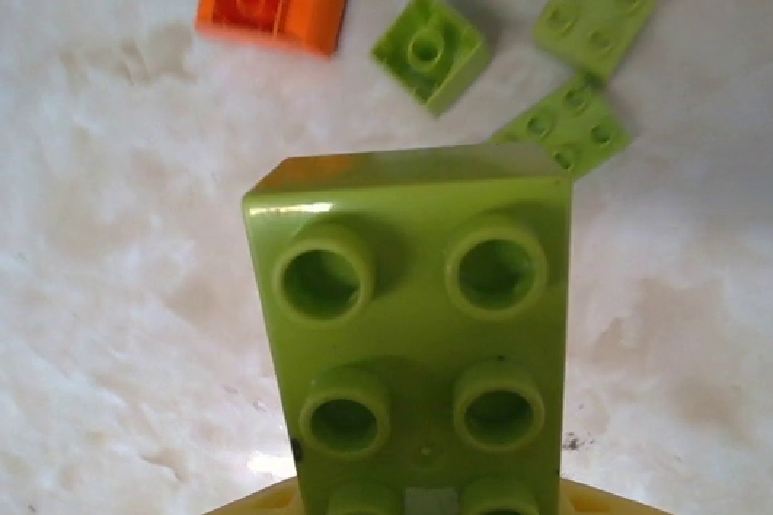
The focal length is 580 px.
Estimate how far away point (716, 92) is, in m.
0.204
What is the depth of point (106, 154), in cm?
27.3
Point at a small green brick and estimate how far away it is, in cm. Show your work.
Location: (572, 121)
Opposite edges: (536, 103), (585, 173)
Apparent span = √((585 − 536)² + (173 − 103)²) = 85 px
True span ≈ 3.2 cm
Distance = focal length × true span / apparent span = 580 × 3.2 / 85 = 21.8 cm
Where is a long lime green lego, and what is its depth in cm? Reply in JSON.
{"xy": [411, 269], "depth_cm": 6.0}
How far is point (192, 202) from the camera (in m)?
0.262
